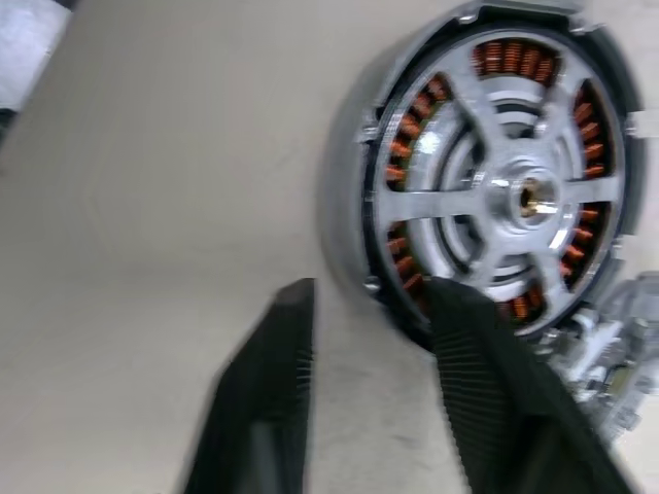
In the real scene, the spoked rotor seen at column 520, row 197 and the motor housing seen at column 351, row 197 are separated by 4.8 centimetres, point to point.
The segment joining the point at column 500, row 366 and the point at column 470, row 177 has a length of 5.8 centimetres.
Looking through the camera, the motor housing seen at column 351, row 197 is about 10.0 centimetres away.
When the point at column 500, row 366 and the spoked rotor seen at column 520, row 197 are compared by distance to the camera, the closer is the point at column 500, row 366.
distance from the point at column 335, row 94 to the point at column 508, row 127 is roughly 4.9 centimetres
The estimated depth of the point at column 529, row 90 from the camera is 11.2 centimetres.
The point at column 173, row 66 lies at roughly 9.4 centimetres from the camera.
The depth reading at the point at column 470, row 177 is 10.7 centimetres.
